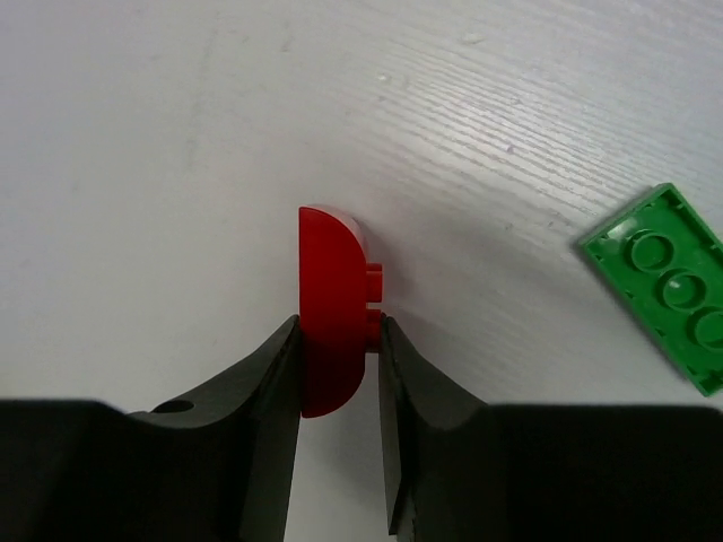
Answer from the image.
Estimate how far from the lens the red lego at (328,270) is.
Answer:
12.7 centimeters.
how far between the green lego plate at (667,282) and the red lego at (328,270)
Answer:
It comes to 10.9 centimeters.
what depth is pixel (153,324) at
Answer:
It's roughly 20.4 centimeters from the lens.
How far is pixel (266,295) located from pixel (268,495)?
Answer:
Estimated: 11.2 centimeters.
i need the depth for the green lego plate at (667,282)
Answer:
Close to 14.1 centimeters.
